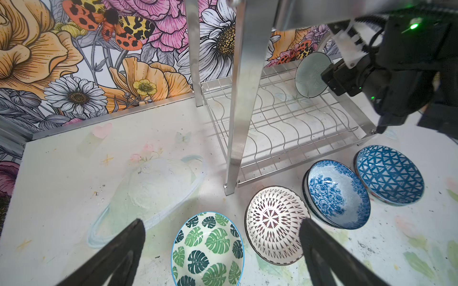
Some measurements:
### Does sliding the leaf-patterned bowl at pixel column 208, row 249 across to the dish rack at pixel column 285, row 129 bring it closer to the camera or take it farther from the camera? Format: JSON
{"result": "farther"}

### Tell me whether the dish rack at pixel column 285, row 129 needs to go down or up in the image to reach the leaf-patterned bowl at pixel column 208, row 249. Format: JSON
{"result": "down"}

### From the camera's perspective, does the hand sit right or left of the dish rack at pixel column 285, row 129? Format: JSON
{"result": "left"}

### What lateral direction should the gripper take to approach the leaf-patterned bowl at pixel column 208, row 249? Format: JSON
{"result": "left"}

